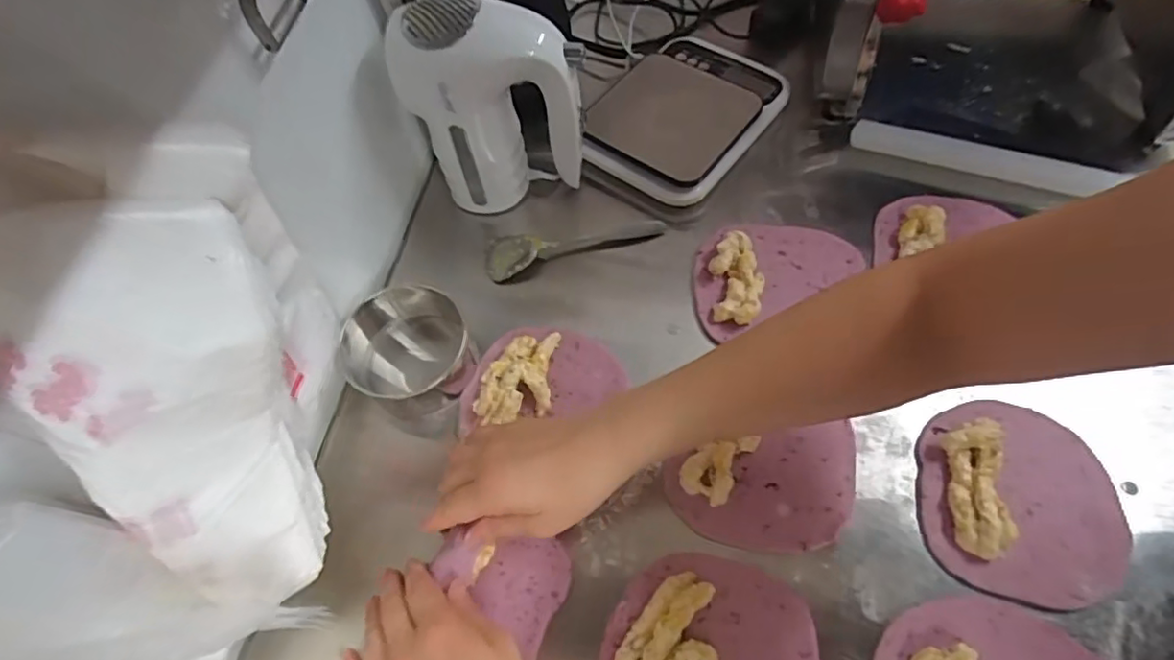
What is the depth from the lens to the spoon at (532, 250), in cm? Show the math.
Edge pixels: (487, 273), (661, 221)
True size across the line of sight ≈ 16.9 cm
Apparent size = √((661 - 487)² + (273 - 221)²) = 182 px
Focal length ≈ 600 px
Depth = focal length · true size / apparent size = 600 · 16.9 / 182 = 55.7 cm
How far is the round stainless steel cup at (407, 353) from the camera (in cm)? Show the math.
Edge pixels: (414, 285), (415, 435)
True size across the line of sight ≈ 12.5 cm
Apparent size = √((415 - 414)² + (435 - 285)²) = 150 px
Depth = focal length · true size / apparent size = 600 · 12.5 / 150 = 50.0 cm
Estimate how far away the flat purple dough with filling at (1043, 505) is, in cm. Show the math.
Edge pixels: (915, 506), (1122, 506)
True size across the line of sight ≈ 14.4 cm
Apparent size = 1122 - 915 = 207 px
Depth = focal length · true size / apparent size = 600 · 14.4 / 207 = 41.7 cm
